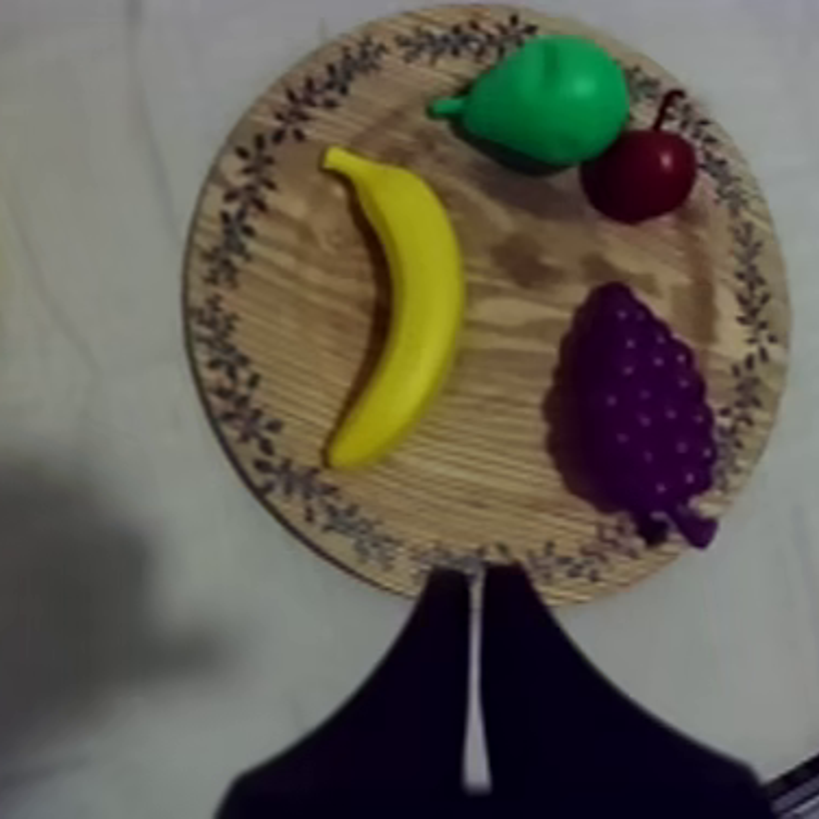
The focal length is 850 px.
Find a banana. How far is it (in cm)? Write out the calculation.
Location: (401, 205)
Opposite edges: (393, 165), (397, 442)
Span in pixels = sqrt((397 - 393)^2 + (442 - 165)^2) = 277 px
Real span ≈ 13.4 cm
Distance = focal length * real span / span in pixels = 850 * 13.4 / 277 = 41.1 cm
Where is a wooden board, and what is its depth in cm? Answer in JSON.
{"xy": [467, 502], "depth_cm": 41.3}
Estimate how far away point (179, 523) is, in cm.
38.6
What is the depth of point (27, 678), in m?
0.361
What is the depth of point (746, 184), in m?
0.461
